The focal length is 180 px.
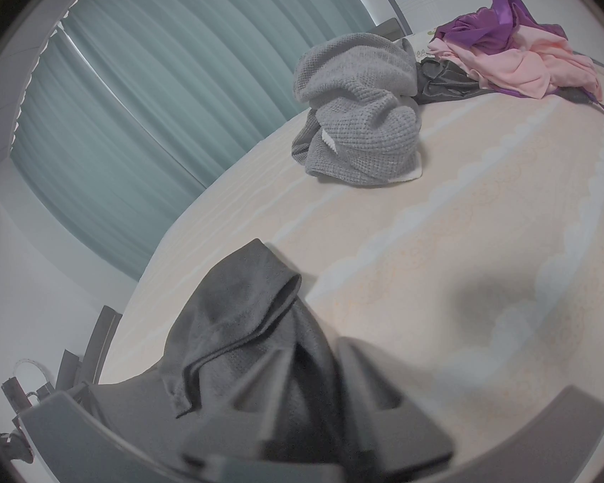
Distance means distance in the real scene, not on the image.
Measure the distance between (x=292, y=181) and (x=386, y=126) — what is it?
0.15 meters

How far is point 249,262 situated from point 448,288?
121 millimetres

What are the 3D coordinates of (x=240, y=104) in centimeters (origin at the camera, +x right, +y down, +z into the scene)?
(-40.8, -90.1, 102.4)

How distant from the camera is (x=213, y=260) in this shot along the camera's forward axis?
0.23 m

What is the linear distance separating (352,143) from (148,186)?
175.1 cm

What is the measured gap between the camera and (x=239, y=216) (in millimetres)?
273

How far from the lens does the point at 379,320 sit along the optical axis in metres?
0.07

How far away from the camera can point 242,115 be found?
107.1cm

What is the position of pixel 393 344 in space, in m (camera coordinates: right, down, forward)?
(0.038, 0.043, 0.065)

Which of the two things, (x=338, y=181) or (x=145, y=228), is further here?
(x=145, y=228)

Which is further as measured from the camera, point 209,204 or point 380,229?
point 209,204

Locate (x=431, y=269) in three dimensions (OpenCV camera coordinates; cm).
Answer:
(6.1, 1.3, 7.4)

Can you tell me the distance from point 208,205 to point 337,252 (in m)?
0.55

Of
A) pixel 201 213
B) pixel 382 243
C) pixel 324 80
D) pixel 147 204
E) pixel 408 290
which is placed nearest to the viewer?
pixel 408 290

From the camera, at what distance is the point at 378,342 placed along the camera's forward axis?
0.07m

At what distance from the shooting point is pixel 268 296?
10.0 cm

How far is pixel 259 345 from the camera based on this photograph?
9.0cm

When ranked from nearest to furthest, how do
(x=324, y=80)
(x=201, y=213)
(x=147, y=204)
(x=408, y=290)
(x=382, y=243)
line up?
(x=408, y=290)
(x=382, y=243)
(x=324, y=80)
(x=201, y=213)
(x=147, y=204)

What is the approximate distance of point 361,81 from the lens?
10.5 cm

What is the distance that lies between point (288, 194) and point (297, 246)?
0.319 feet

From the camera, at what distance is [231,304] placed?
11.3 cm

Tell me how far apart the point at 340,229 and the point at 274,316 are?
2.86 inches

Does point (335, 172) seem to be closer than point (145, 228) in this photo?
Yes
